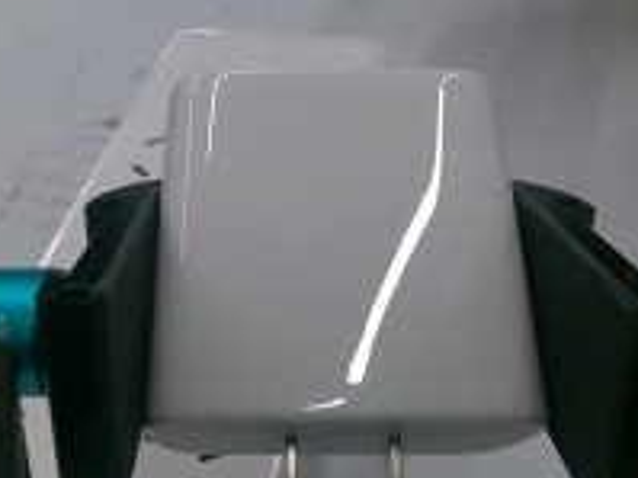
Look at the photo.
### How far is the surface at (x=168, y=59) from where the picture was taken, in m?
Maybe 0.258 m.

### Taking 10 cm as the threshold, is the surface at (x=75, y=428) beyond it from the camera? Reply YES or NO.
NO

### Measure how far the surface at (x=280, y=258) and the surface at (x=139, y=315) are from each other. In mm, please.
Estimated: 17 mm.

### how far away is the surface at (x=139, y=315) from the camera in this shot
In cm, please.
It's 7.4 cm away.

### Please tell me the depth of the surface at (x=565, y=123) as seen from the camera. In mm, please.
265 mm.

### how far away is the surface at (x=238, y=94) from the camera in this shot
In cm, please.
Close to 8.9 cm.

